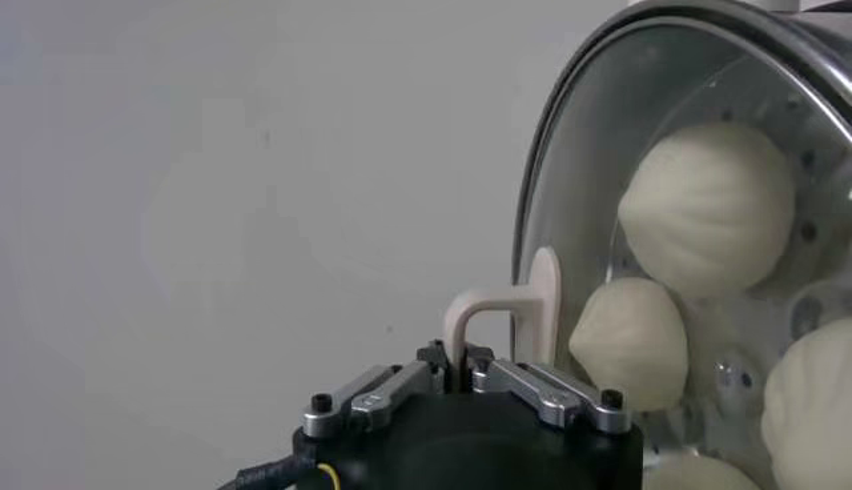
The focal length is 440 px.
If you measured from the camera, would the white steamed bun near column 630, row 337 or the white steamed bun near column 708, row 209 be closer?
the white steamed bun near column 708, row 209

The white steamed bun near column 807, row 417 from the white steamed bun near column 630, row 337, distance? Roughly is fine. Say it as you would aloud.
twelve centimetres

